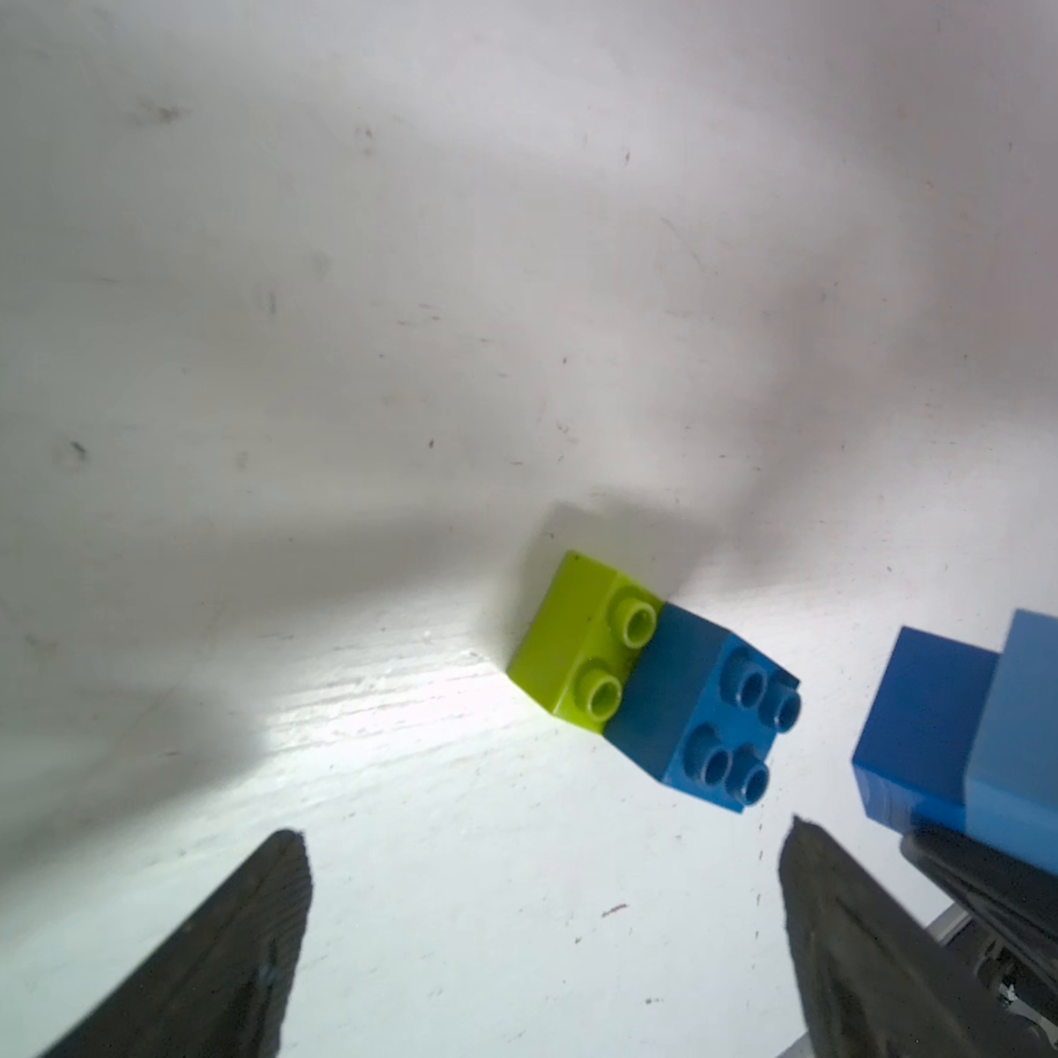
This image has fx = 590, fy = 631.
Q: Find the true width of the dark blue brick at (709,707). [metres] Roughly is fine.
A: 0.04
